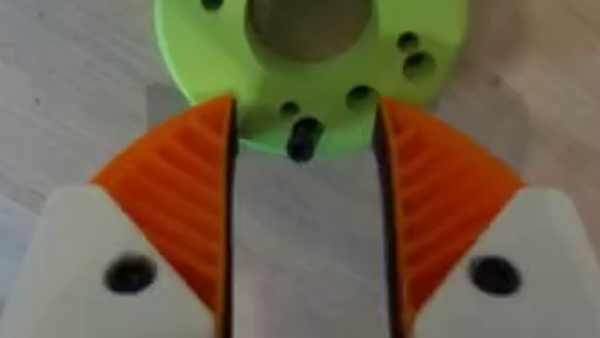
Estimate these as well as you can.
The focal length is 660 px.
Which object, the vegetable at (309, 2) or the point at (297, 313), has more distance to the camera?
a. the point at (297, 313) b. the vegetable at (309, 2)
a. the point at (297, 313)
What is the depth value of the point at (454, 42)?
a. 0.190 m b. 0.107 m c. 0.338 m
a. 0.190 m
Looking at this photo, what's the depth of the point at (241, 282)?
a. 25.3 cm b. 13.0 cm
a. 25.3 cm
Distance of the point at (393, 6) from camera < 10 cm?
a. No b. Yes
a. No
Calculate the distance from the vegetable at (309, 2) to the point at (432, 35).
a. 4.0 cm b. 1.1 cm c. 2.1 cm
a. 4.0 cm
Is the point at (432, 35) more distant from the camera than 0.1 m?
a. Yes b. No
a. Yes
